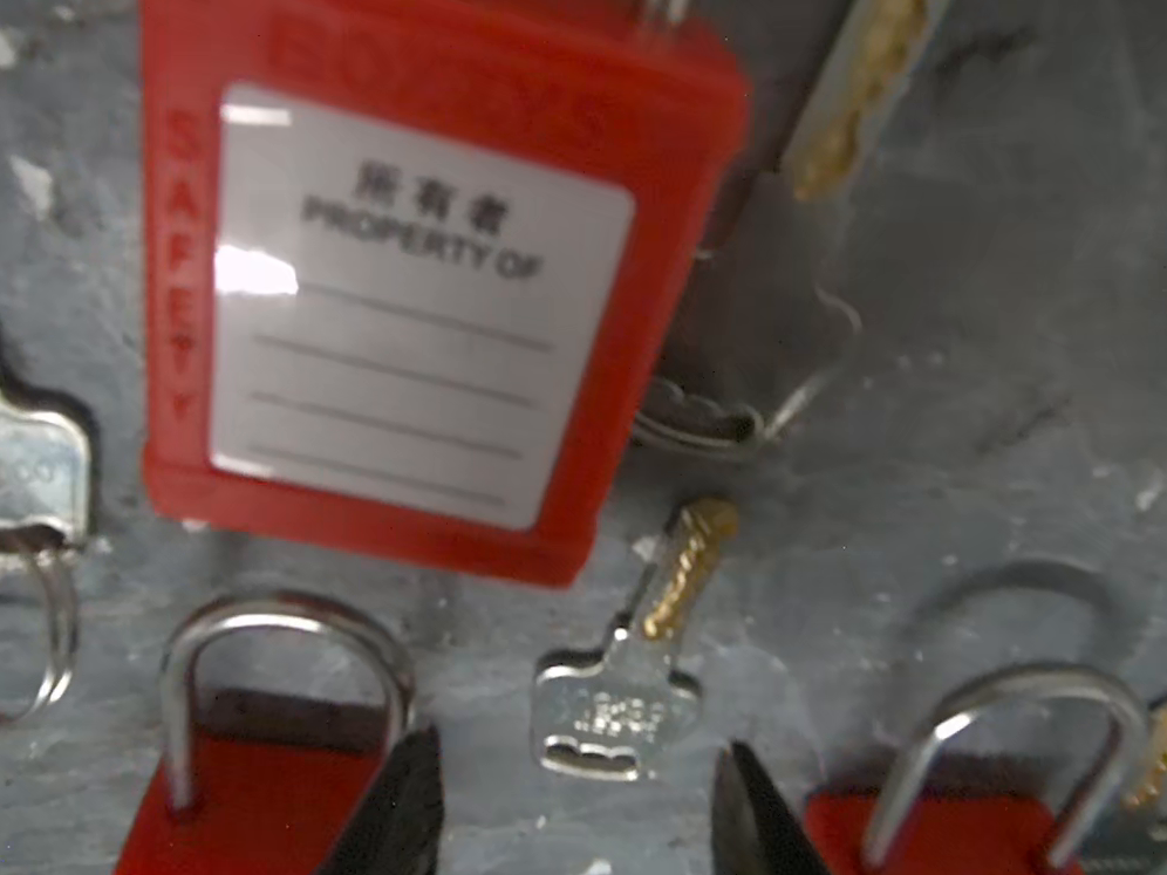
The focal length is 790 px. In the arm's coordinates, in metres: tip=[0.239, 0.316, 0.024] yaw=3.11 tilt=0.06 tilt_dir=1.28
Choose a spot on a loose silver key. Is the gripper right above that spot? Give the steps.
Loose silver key: at (620, 679)
Spot straight below the gripper: (567, 661)
Offset right in the picture ≈ 0.008 m
Offset up in the picture ≈ -0.005 m
Picture right, in the arm's axes = (cos(yaw), sin(yaw)) = (cos(3.11), sin(3.11)) = (-1.000, 0.032)
Picture up, in the arm's axes = (-sin(yaw), cos(yaw)) = (-0.032, -1.000)
Move = offset right * picture right + offset up * picture up = 0.008 * (-1.000, 0.032) + (-0.005) * (-0.032, -1.000) = (-0.008, 0.005) m
Target = tip + move = (0.239, 0.316) + (-0.008, 0.005) = (0.231, 0.321) m
Distance to move = sqrt((-0.008)^2 + 0.005^2) = 0.009 m
Lined up (within 0.02 m)? 0.009 < 0.02, so yes
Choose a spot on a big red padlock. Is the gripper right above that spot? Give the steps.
Big red padlock: at (438, 234)
Spot straight below the gripper: (567, 661)
Offset right in the picture ≈ -0.008 m
Offset up in the picture ≈ 0.068 m
Picture right, in the arm's axes = (cos(yaw), sin(yaw)) = (cos(3.11), sin(3.11)) = (-1.000, 0.032)
Picture up, in the arm's axes = (-sin(yaw), cos(yaw)) = (-0.032, -1.000)
Move = offset right * picture right + offset up * picture up = -0.008 * (-1.000, 0.032) + 0.068 * (-0.032, -1.000) = (0.006, -0.068) m
Target = tip + move = (0.239, 0.316) + (0.006, -0.068) = (0.245, 0.248) m
Distance to move = sqrt(0.006^2 + (-0.068)^2) = 0.068 m
Lined up (within 0.02 m)? 0.068 >= 0.02, so no
